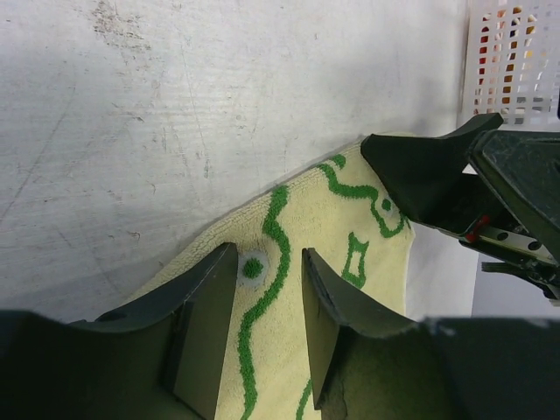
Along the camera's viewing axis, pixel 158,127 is 0.122 m out.
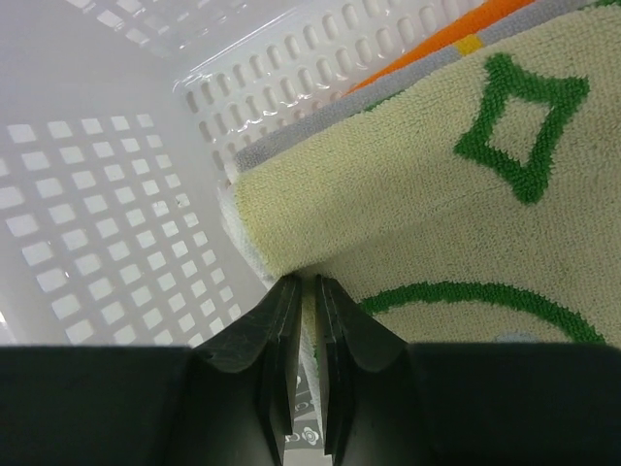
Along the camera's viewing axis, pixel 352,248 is 0.126 m out.
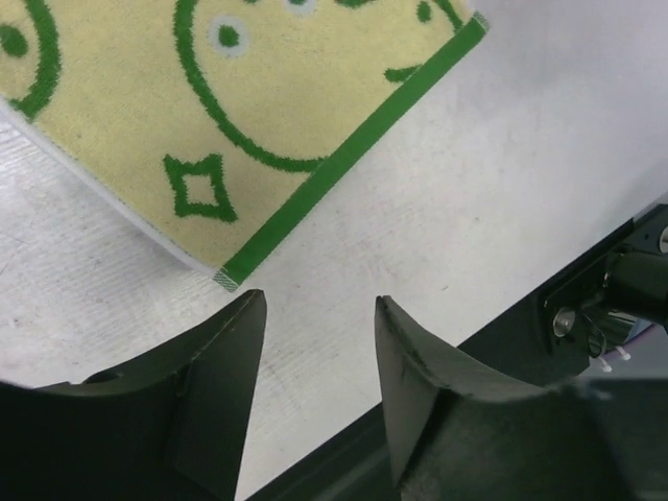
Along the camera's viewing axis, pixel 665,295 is 0.337 m out.
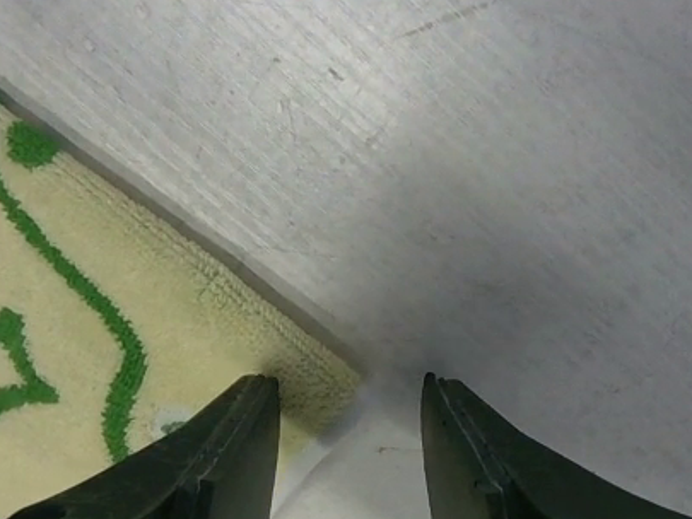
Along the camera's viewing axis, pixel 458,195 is 0.128 m out.
